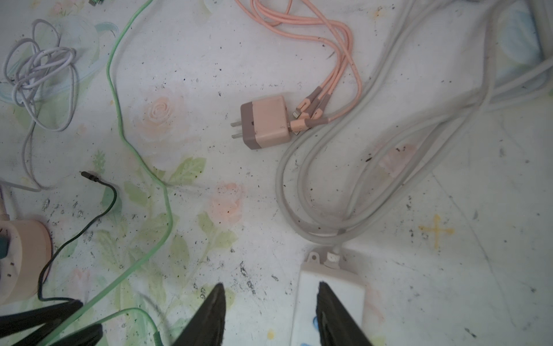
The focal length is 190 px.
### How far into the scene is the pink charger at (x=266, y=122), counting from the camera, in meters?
Maybe 0.189m.

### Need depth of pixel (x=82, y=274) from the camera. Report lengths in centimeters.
About 24.9cm from the camera.

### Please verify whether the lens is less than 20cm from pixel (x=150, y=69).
no

